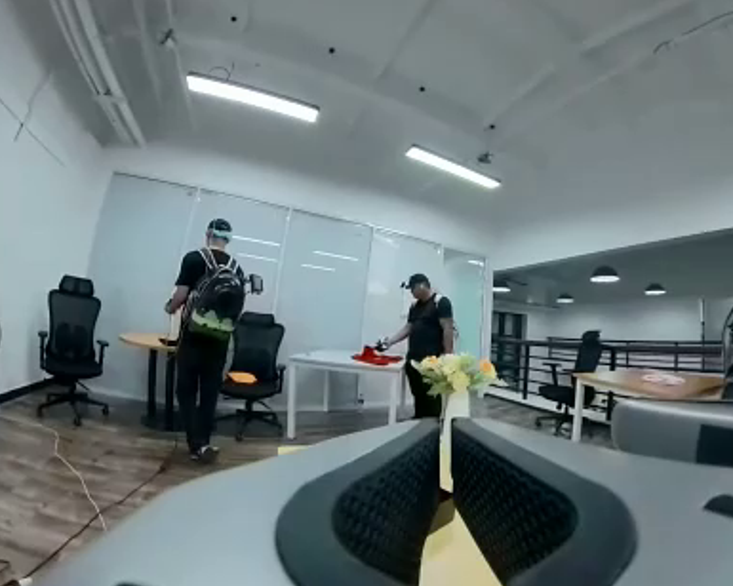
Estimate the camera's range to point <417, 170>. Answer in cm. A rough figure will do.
401 cm, roughly.
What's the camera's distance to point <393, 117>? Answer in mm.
I'd say 3131 mm.
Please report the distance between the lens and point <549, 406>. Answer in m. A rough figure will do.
Roughly 3.10 m from the viewpoint.
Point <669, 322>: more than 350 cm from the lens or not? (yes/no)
Yes.
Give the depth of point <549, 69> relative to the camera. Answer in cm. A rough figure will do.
Maybe 198 cm.
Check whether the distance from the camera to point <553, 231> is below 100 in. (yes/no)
No.
